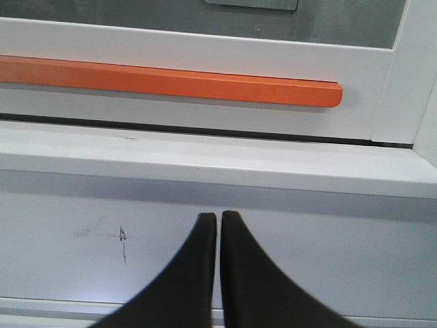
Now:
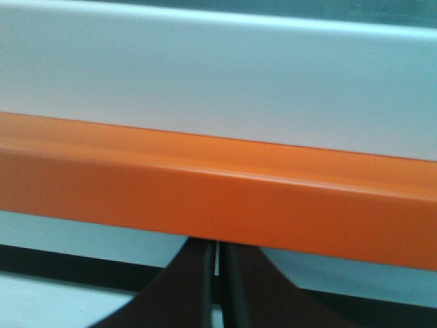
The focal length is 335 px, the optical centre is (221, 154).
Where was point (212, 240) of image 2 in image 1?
on the gripper
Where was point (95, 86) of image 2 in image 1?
[137, 40]
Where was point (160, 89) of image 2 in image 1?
[158, 40]
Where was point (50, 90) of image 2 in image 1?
[121, 41]
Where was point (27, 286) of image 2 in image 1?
[97, 131]
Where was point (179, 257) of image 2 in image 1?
on the gripper
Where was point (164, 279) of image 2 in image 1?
on the gripper
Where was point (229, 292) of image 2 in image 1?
on the gripper
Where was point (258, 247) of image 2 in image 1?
on the gripper
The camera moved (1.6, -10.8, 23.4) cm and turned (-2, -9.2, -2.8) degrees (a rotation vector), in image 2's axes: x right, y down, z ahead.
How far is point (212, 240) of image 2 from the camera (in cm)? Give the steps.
Match in image 1: it moves with the camera, so can't triangulate
Depth ≈ 9.4 cm
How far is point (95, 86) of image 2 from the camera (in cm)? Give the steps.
Match in image 1: (137, 40)
Lens distortion: small
Corrected for the turn = (137, 40) rotated by (2, 9.2, 2.8) degrees = (198, 27)
Parallax in x = 198 - 95 = 103 px
Pixels from centre = 198 - 221 = -23 px
Depth = (focal length * move right - pixels from centre * move ahead) / parallax = (335 * 1.6 - (-23) * 23.4) / 103 = (536 - (-538.2)) / 103 = 1074.2 / 103 = 10.4 cm
